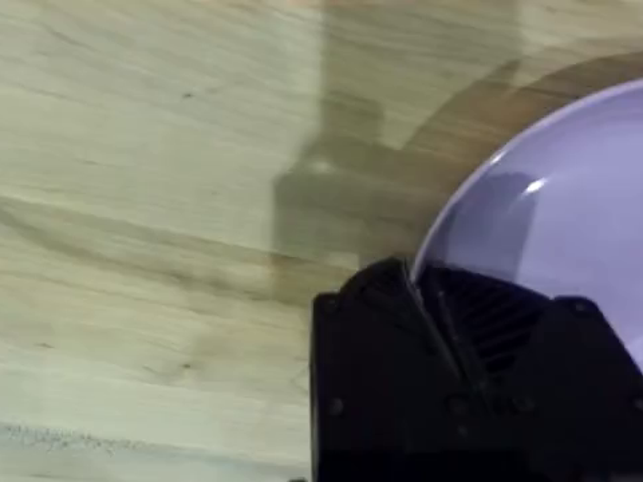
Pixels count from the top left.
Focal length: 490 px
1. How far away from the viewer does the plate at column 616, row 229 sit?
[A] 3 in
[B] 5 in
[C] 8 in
[C]
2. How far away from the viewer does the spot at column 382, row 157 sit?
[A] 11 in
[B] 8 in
[B]
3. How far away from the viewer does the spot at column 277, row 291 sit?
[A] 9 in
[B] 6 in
[A]
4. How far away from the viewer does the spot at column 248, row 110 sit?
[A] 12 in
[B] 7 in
[B]
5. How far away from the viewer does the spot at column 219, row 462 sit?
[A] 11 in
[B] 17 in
[A]
